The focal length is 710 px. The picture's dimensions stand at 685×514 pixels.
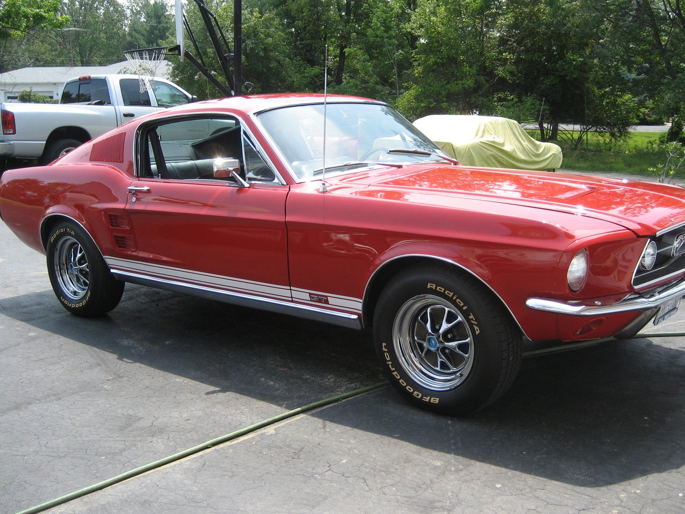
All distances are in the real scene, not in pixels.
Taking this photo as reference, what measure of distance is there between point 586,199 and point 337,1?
2920 centimetres

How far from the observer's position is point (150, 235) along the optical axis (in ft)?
16.0

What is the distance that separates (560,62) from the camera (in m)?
21.7

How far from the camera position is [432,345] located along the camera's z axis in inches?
144

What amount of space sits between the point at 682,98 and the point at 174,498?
1675cm

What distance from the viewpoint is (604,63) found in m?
19.7

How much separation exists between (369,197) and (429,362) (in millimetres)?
927

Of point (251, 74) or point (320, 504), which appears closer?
point (320, 504)

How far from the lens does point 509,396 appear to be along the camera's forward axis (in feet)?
12.8

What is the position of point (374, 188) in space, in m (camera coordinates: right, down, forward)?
(0.18, -0.38, 3.97)

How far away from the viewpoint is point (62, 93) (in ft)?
46.6

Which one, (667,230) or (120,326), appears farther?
(120,326)

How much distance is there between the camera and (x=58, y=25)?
79.1 ft

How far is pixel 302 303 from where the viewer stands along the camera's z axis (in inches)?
163

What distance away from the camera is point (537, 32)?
21.3 meters

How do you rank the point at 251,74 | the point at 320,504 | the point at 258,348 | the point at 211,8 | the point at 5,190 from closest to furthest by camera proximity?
the point at 320,504, the point at 258,348, the point at 5,190, the point at 251,74, the point at 211,8

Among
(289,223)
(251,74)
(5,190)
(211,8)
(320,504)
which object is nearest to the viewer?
(320,504)

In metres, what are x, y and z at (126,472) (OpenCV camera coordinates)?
(-0.97, 0.97, 3.21)

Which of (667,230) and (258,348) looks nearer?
(667,230)

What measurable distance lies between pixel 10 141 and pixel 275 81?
763 inches

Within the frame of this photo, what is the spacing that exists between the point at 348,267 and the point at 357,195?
0.39 meters

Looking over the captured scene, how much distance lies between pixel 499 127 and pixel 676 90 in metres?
6.99

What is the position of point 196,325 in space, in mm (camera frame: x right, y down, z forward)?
(-1111, 524, 5439)
